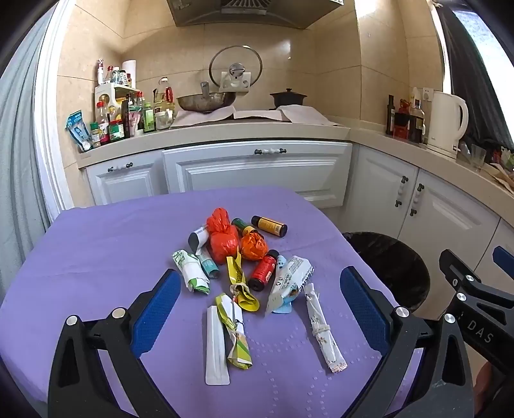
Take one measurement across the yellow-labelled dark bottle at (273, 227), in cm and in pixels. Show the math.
True size ≈ 7.4 cm
Opposite edges: (250, 219), (286, 232)
Apparent size = √((286 - 250)² + (232 - 219)²) = 38 px
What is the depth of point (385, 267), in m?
0.471
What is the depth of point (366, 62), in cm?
67.7
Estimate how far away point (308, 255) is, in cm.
30.6
